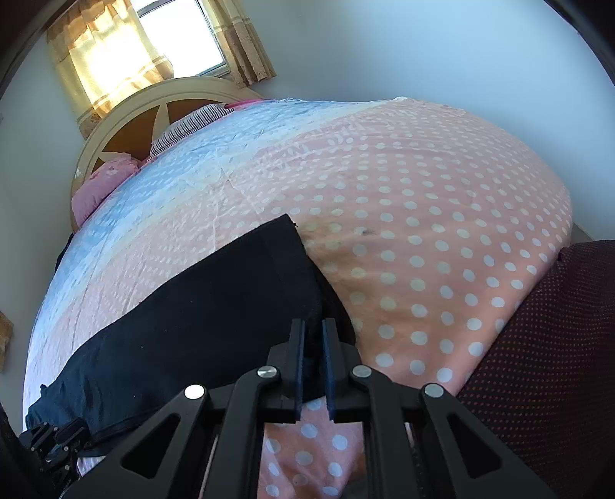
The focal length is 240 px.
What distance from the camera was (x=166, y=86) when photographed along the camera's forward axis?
1106 millimetres

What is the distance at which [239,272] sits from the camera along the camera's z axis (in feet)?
0.557

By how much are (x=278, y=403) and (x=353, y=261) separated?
0.119m

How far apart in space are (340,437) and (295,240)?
0.136m

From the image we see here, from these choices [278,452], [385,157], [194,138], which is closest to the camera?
[278,452]

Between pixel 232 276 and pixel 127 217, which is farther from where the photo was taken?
pixel 127 217

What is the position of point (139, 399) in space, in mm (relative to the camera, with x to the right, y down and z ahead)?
(-144, 114, 135)

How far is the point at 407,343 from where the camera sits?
12.7 centimetres

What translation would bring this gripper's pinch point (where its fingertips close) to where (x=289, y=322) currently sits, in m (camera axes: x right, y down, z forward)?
(-0.013, -0.002, 0.009)

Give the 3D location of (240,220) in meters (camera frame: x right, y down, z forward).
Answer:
(-0.075, -0.048, 0.244)

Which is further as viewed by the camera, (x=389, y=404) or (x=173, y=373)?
(x=173, y=373)

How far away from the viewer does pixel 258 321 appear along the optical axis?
144 millimetres

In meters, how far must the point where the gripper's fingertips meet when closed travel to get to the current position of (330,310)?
0.018

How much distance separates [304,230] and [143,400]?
8.10 inches

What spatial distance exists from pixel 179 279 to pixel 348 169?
0.205 meters

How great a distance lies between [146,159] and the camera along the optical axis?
1.184 m

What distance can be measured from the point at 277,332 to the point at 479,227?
17.4 centimetres

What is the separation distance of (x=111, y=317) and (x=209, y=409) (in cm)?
28.6

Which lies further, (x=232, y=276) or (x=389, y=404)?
(x=232, y=276)

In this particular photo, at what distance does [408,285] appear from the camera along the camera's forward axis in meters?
0.147

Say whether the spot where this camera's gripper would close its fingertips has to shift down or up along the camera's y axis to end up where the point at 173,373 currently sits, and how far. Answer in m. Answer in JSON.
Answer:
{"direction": "down", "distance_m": 0.043}

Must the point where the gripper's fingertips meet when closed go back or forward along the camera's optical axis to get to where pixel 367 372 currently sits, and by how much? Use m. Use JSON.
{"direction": "back", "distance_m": 0.052}

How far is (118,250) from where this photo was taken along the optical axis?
0.388 m

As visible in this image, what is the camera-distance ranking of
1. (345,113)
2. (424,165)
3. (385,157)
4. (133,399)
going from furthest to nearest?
1. (345,113)
2. (385,157)
3. (424,165)
4. (133,399)

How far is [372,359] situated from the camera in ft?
0.421

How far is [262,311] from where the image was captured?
146mm

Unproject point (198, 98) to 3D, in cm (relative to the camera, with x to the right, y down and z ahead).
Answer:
(-83.4, -123.7, 129.0)
